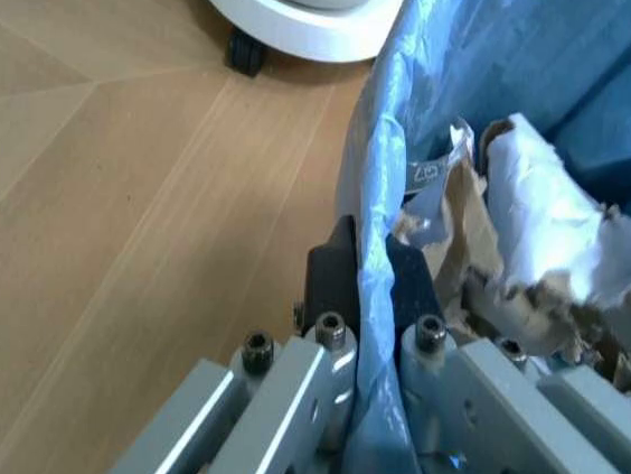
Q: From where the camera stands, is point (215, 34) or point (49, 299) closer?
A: point (49, 299)
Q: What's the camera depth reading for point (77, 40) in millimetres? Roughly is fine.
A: 520 millimeters
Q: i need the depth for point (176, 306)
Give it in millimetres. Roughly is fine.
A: 409 millimeters
